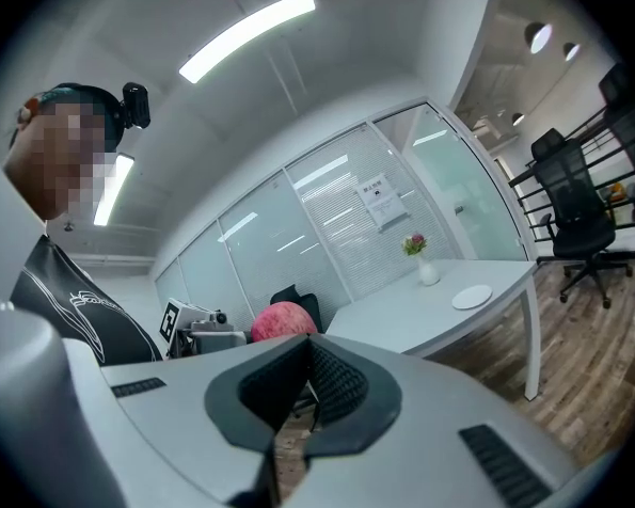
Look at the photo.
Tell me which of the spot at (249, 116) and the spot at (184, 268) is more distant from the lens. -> I'd go with the spot at (184, 268).
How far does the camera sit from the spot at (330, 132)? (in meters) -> It's roughly 1.68 m from the lens.
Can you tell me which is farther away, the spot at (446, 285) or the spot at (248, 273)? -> The spot at (248, 273) sits farther back.
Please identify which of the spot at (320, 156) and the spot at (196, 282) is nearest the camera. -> The spot at (320, 156) is nearer the lens.
